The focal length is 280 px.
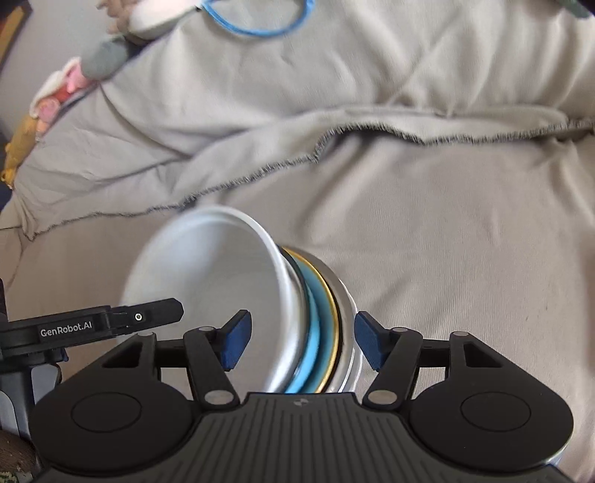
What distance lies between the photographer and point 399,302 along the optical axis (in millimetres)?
237

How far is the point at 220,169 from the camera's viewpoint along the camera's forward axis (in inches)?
17.53

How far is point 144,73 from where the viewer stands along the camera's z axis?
1.216ft

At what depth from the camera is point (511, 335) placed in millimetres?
183

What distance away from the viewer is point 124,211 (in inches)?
20.08

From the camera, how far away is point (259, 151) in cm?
42.6

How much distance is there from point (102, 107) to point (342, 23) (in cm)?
53.3

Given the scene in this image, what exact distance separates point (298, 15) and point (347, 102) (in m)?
0.167

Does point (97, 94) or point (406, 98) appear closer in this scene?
point (406, 98)

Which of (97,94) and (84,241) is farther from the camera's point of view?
(84,241)

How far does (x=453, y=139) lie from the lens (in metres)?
0.326

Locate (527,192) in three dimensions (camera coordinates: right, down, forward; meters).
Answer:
(0.268, -0.071, 0.245)

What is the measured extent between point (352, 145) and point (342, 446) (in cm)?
38.6

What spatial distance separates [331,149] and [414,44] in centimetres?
21.5

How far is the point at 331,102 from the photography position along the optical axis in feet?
1.327

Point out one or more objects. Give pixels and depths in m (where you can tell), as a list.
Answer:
- white bowl (208,275)
- dark stitched hem (372,127): 0.337 m

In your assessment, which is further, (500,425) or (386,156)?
(386,156)

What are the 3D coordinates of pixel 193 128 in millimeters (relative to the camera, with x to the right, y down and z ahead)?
(-202, -229, 449)
